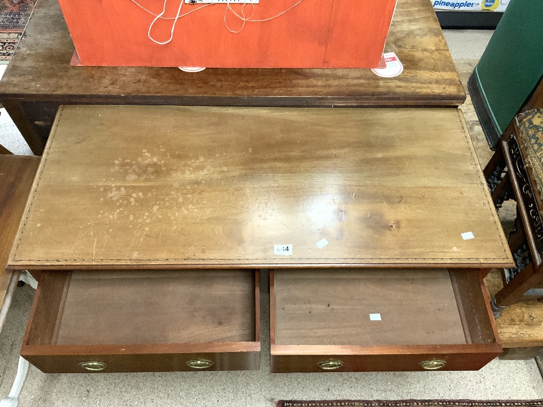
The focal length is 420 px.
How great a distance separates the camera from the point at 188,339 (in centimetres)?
111

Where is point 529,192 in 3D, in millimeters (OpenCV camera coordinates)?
(764, -33, 1241)

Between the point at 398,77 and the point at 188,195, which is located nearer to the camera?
the point at 188,195

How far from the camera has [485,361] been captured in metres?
1.06

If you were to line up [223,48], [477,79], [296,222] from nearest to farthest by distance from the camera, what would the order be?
[296,222] → [223,48] → [477,79]

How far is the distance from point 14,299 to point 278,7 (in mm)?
1300

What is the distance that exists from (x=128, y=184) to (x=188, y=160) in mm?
175

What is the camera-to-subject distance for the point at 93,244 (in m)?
1.04

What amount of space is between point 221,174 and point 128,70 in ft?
1.61

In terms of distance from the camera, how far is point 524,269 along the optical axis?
1.21 metres

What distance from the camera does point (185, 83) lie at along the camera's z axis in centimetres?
131

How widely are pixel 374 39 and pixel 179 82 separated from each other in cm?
62

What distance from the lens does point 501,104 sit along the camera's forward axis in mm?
1781

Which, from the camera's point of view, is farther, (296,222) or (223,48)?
(223,48)

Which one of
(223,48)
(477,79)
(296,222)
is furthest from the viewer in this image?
(477,79)

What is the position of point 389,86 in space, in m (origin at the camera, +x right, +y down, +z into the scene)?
(0.37, -0.37, 1.32)

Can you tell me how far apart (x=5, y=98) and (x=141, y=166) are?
0.48m

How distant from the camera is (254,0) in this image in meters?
1.17

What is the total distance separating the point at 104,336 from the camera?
111 centimetres

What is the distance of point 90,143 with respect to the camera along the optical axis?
3.98ft

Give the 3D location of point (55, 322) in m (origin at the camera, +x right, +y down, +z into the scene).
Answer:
(-0.57, 0.32, 1.12)

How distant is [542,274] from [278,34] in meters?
1.02
